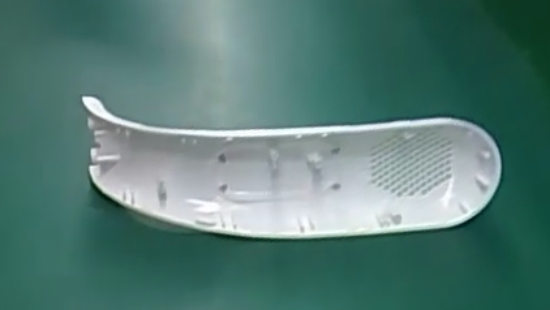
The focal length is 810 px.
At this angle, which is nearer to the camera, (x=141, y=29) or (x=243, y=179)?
(x=243, y=179)

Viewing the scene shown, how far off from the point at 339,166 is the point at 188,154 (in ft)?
0.23

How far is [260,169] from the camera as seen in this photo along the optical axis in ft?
1.26

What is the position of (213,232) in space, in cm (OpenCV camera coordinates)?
(-2.9, 3.6, 38.1)

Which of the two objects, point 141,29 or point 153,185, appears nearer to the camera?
point 153,185

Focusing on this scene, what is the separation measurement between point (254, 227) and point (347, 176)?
1.98 inches

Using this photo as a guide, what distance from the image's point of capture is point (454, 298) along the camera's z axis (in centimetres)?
36.8

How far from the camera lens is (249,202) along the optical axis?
39.0 centimetres

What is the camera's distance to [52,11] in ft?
2.14

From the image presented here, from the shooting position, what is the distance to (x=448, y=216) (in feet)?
1.28

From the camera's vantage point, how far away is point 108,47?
602 millimetres

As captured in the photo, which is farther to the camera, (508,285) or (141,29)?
(141,29)

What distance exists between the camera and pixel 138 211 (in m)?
0.39

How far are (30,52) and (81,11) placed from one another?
0.07 metres

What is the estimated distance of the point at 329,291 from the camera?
352 millimetres

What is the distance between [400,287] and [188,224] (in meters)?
0.10

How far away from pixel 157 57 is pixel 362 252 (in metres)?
0.26

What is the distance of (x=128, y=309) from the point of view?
369 millimetres

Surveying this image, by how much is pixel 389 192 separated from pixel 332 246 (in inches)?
1.64

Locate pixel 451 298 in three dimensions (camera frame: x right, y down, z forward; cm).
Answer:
(7.6, 6.2, 36.8)

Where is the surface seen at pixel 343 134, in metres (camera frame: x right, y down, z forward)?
(0.031, -0.010, 0.377)
